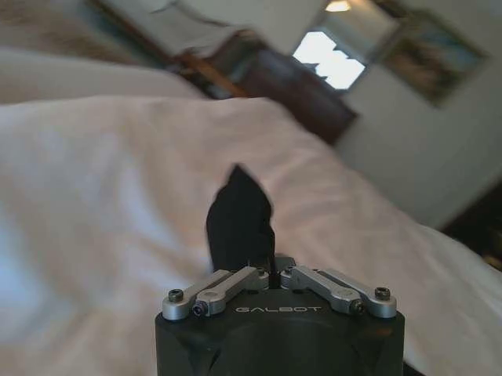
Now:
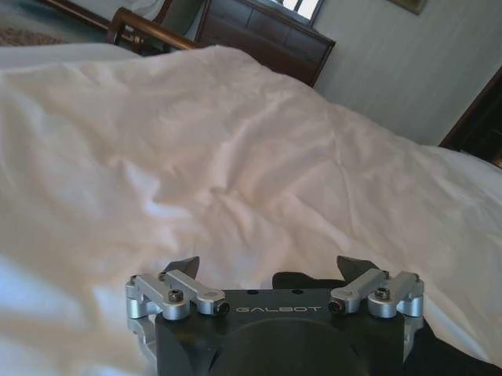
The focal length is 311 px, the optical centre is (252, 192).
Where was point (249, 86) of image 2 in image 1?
[284, 139]
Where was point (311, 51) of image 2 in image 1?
[336, 117]
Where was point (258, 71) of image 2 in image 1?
[291, 127]
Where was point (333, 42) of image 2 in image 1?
[356, 115]
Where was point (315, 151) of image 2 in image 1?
[330, 204]
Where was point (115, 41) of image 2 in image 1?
[176, 72]
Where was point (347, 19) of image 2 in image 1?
[374, 98]
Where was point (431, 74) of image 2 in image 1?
[440, 162]
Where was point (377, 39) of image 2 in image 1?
[398, 121]
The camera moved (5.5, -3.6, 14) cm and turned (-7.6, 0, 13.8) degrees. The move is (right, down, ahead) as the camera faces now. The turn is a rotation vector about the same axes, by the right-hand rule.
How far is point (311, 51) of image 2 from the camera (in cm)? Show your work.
Same point in image 1: (336, 117)
Lens distortion: small
Corrected for the turn = (336, 117) rotated by (7.6, 0, -13.8) degrees = (314, 53)
Parallax in x = 314 - 311 = 3 px, too small to triangulate
Depth by eye ≈ 263.8 cm
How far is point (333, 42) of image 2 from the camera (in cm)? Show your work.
Same point in image 1: (356, 115)
Lens distortion: small
Corrected for the turn = (356, 115) rotated by (7.6, 0, -13.8) degrees = (334, 46)
Parallax in y = 46 - 42 = 4 px, too small to triangulate
Depth by eye ≈ 259.1 cm
